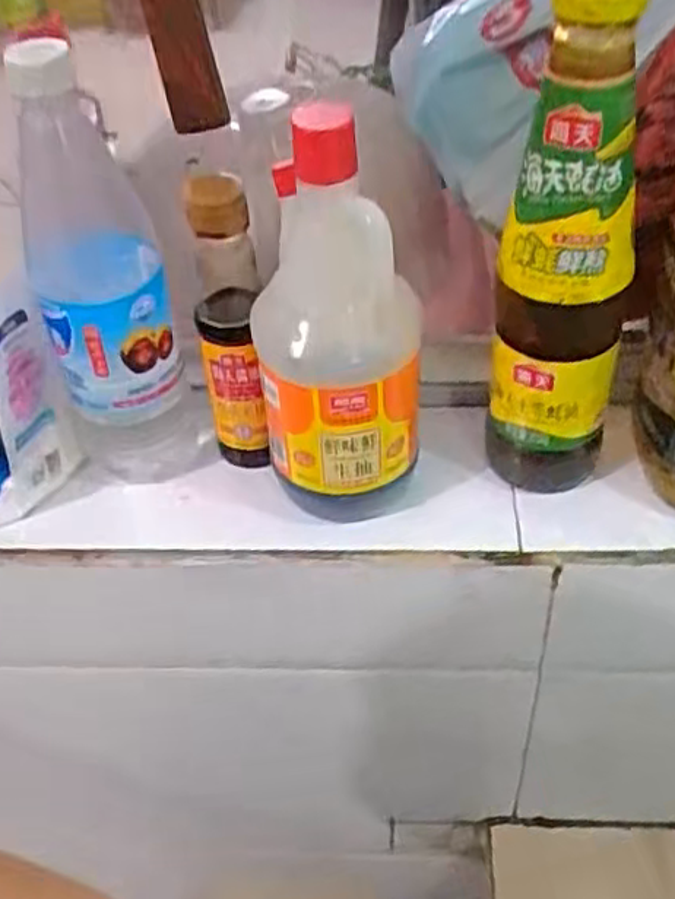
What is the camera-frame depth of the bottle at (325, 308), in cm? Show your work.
Edges: (335, 102), (335, 520)
True span parallel to the image plane ≈ 21.5 cm
Span in pixels = 520 − 102 = 418 px
Focal length ≈ 880 px
Distance = focal length × true span / span in pixels = 880 × 21.5 / 418 = 45.3 cm
